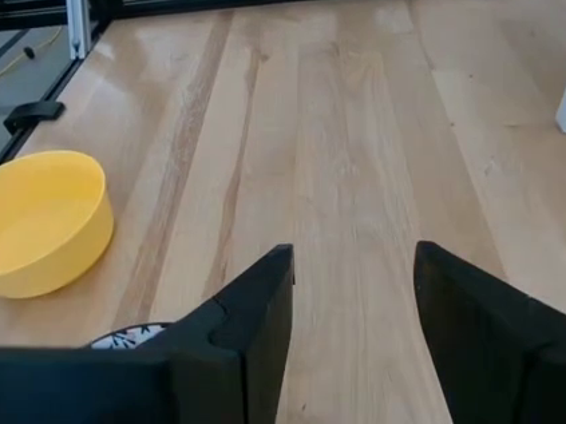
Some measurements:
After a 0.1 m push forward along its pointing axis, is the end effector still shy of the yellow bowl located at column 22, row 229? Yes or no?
yes
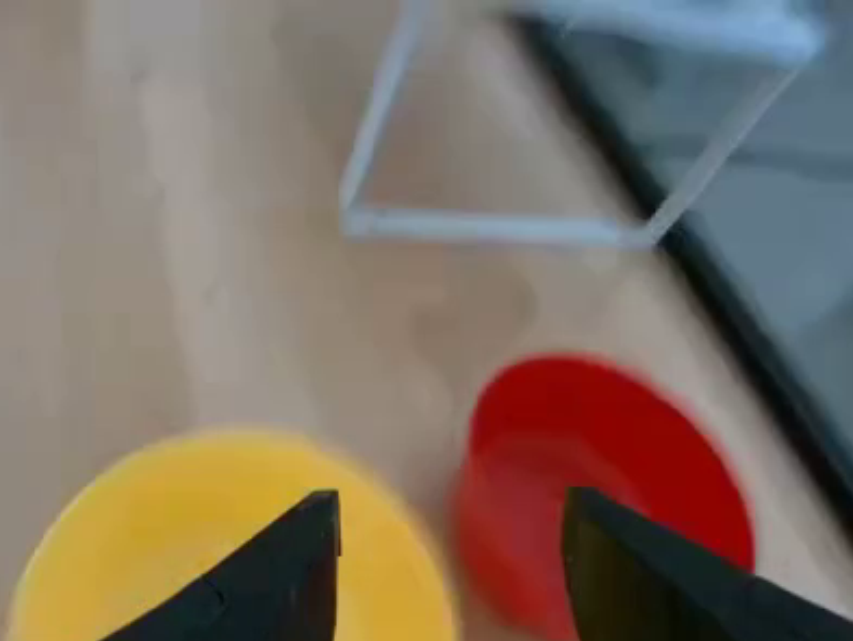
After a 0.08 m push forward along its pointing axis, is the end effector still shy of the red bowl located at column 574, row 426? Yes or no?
yes
